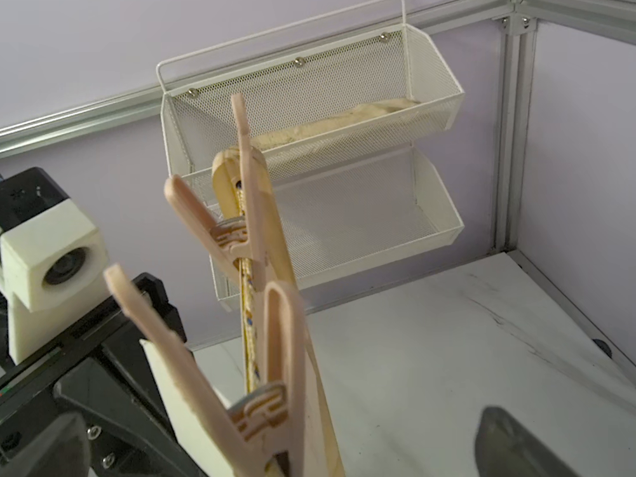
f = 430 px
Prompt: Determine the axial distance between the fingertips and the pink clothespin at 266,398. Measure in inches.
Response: 0.4 inches

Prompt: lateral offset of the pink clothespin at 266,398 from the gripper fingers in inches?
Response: 0.1 inches left

